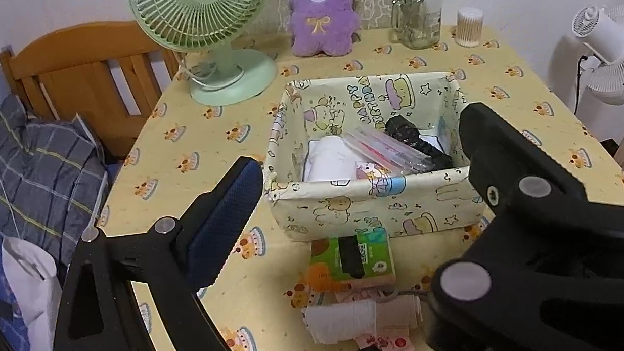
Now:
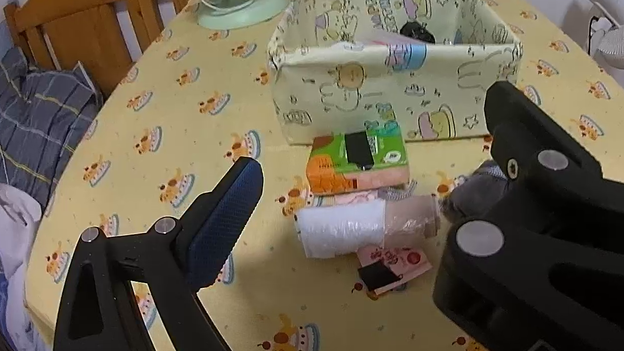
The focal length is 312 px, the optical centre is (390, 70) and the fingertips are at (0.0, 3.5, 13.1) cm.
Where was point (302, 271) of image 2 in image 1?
out of view
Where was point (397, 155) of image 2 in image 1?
[384, 265]
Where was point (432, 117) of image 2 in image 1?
[415, 221]
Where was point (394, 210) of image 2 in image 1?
[382, 308]
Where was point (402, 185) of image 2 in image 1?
[390, 283]
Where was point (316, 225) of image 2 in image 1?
[320, 319]
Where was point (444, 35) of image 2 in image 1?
[428, 121]
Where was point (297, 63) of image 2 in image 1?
[291, 198]
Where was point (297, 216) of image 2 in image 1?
[304, 313]
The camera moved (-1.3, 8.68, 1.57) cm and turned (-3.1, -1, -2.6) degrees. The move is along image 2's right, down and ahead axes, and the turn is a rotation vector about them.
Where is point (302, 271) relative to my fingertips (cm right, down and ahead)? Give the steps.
Match in image 1: out of view, so can't triangulate
Depth ≈ 16.9 cm
Right of the camera ≈ -5.8 cm
Down from the camera ≈ 13.3 cm
From the fingertips = (right, down, depth) − fingertips = (-5.8, 13.3, 16.9) − (0.0, 3.5, 13.1) = (-5.8, 9.8, 3.8) cm
Between the fingers? no
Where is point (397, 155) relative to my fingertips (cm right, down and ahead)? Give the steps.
Match in image 1: (384, 265)
Lens distortion: too large to triangulate
Depth ≈ 21.0 cm
Right of the camera = (x − centre x) × depth ÷ focal length = (397 − 390) × 21.0 ÷ 312 = 0.5 cm
Down from the camera = (y − centre y) × depth ÷ focal length = (155 − 70) × 21.0 ÷ 312 = 5.7 cm
From the fingertips = (right, down, depth) − fingertips = (0.5, 5.7, 21.0) − (0.0, 3.5, 13.1) = (0.5, 2.2, 7.9) cm
Between the fingers? no
